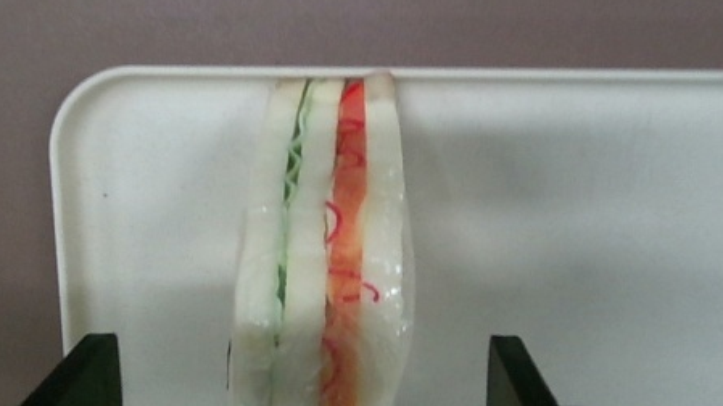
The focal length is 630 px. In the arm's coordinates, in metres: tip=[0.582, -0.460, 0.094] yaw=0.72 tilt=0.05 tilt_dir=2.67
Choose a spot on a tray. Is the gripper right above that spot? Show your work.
Tray: at (661, 227)
Where the gripper would land: (313, 320)
Gap right in the image: about 0.133 m
Gap up in the image: about 0.007 m
Image right, in the arm's axes = (cos(yaw), sin(yaw)) = (cos(0.72), sin(0.72)) = (0.752, 0.659)
Image up, in the arm's axes = (-sin(yaw), cos(yaw)) = (-0.659, 0.752)
Move = gap right * image right + gap up * image up = 0.133 * (0.752, 0.659) + 0.007 * (-0.659, 0.752) = (0.095, 0.093) m
Goal = tip + move = (0.582, -0.460) + (0.095, 0.093) = (0.677, -0.367) m
Distance to move = sqrt(0.095^2 + 0.093^2) = 0.133 m
Lined up (within 0.02 m)? 0.133 >= 0.02, so no
